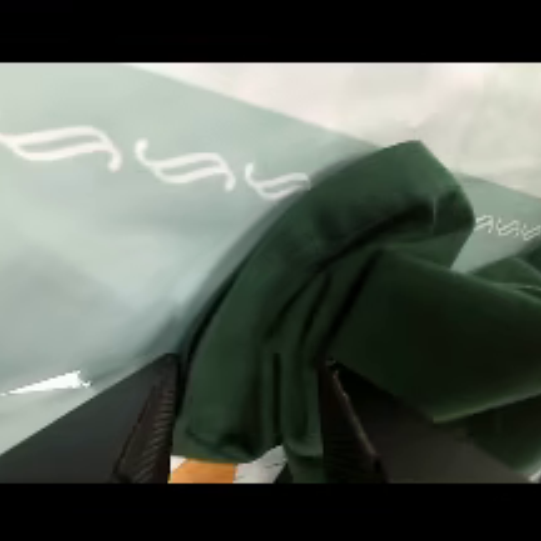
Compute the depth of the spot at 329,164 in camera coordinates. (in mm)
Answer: 181 mm
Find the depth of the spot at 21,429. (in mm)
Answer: 153 mm
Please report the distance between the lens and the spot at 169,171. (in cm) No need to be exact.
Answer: 14 cm
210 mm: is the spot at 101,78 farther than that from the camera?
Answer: No
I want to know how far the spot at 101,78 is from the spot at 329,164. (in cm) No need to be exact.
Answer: 8 cm
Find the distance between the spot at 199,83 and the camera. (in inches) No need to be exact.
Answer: 5 in
